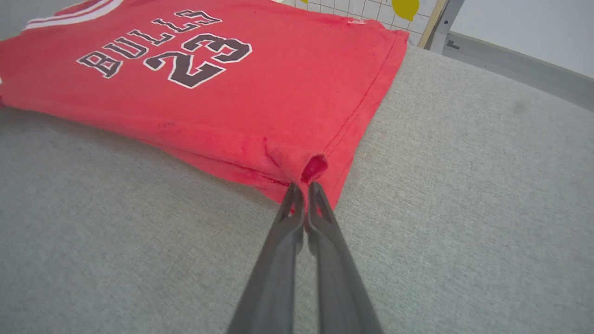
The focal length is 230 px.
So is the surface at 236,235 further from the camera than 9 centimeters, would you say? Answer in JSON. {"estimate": true}
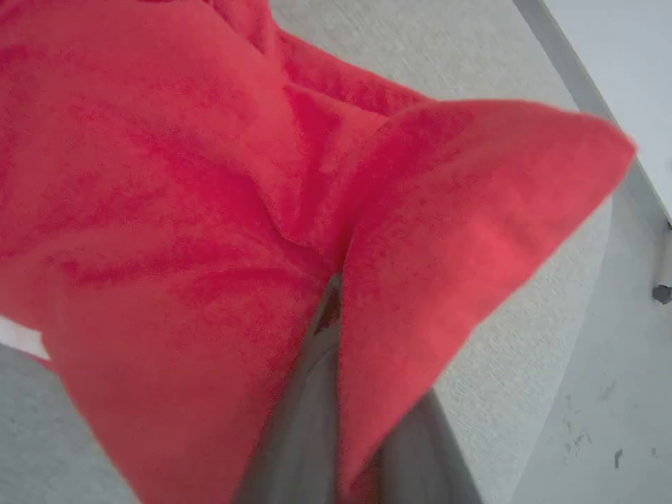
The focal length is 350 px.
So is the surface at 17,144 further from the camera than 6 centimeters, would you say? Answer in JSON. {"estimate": true}
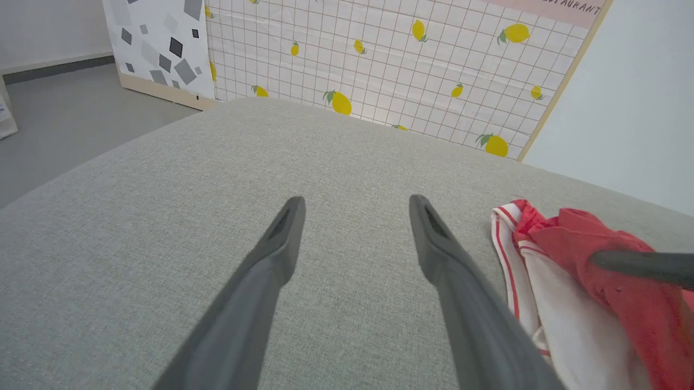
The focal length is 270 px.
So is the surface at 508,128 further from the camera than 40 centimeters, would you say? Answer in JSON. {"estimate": true}
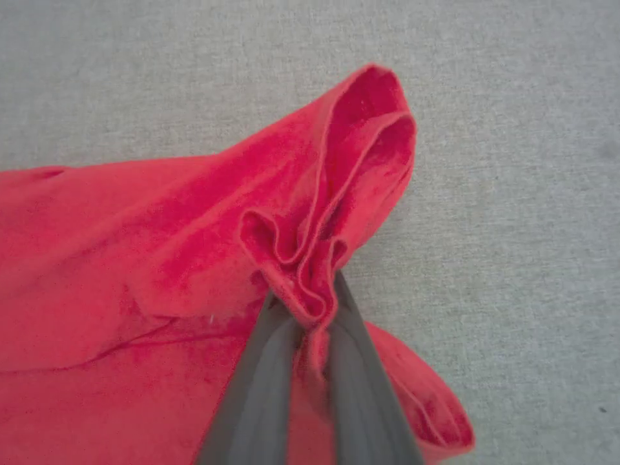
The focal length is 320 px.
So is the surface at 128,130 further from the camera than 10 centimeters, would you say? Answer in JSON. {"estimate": true}
